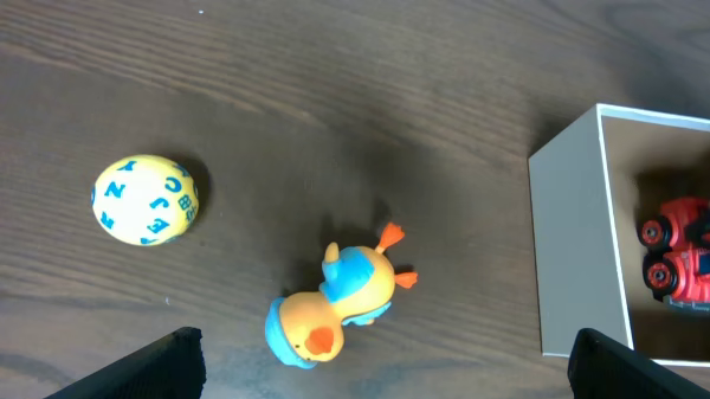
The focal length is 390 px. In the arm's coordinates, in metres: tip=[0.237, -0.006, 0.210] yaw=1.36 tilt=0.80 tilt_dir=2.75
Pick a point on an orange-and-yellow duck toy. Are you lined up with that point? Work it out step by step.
Orange-and-yellow duck toy: at (309, 315)
Where the gripper would land if lowered vertically: (332, 345)
Error right in the picture: about -0.018 m
Error up in the picture: about 0.020 m
Picture right, in the arm's axes = (cos(yaw), sin(yaw)) = (cos(1.36), sin(1.36)) = (0.209, 0.978)
Picture up, in the arm's axes = (-sin(yaw), cos(yaw)) = (-0.978, 0.209)
Move = error right * picture right + error up * picture up = -0.018 * (0.209, 0.978) + 0.020 * (-0.978, 0.209) = (-0.023, -0.013) m
Target = tip + move = (0.237, -0.006) + (-0.023, -0.013) = (0.214, -0.019) m
Distance to move = sqrt((-0.023)^2 + (-0.013)^2) = 0.026 m
Lined up (within 0.02 m)? 0.026 >= 0.02, so no
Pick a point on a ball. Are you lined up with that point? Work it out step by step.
Ball: at (146, 205)
Where the gripper would land if lowered vertically: (332, 345)
Error right in the picture: about -0.128 m
Error up in the picture: about 0.086 m
Picture right, in the arm's axes = (cos(yaw), sin(yaw)) = (cos(1.36), sin(1.36)) = (0.209, 0.978)
Picture up, in the arm's axes = (-sin(yaw), cos(yaw)) = (-0.978, 0.209)
Move = error right * picture right + error up * picture up = -0.128 * (0.209, 0.978) + 0.086 * (-0.978, 0.209) = (-0.111, -0.107) m
Target = tip + move = (0.237, -0.006) + (-0.111, -0.107) = (0.126, -0.113) m
Distance to move = sqrt((-0.111)^2 + (-0.107)^2) = 0.154 m
Lined up (within 0.02 m)? 0.154 >= 0.02, so no
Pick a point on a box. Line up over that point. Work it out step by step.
Box: at (632, 159)
Where the gripper would land if lowered vertically: (332, 345)
Error right in the picture: about 0.279 m
Error up in the picture: about 0.172 m
Picture right, in the arm's axes = (cos(yaw), sin(yaw)) = (cos(1.36), sin(1.36)) = (0.209, 0.978)
Picture up, in the arm's axes = (-sin(yaw), cos(yaw)) = (-0.978, 0.209)
Move = error right * picture right + error up * picture up = 0.279 * (0.209, 0.978) + 0.172 * (-0.978, 0.209) = (-0.110, 0.309) m
Target = tip + move = (0.237, -0.006) + (-0.110, 0.309) = (0.127, 0.303) m
Distance to move = sqrt((-0.110)^2 + 0.309^2) = 0.328 m
Already lined up (within 0.02 m)? 0.328 >= 0.02, so no
